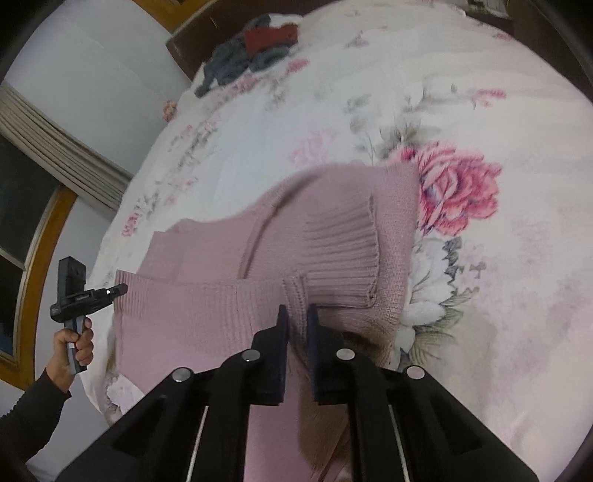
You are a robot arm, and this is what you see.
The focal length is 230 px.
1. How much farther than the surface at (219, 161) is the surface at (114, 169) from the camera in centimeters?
66.8
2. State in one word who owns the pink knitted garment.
Unknown
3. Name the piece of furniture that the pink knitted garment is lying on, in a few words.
A bed with floral bedding
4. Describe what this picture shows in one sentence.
A wide-angle view shows a black gripper over a pink knitted garment on a bed with white floral bedding, while a hand at the left holds another black gripper.
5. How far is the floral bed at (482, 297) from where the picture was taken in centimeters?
11.4
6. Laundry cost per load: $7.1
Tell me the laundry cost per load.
The laundry cost per load is $7.1.
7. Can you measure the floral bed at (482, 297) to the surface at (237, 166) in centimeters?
41.4
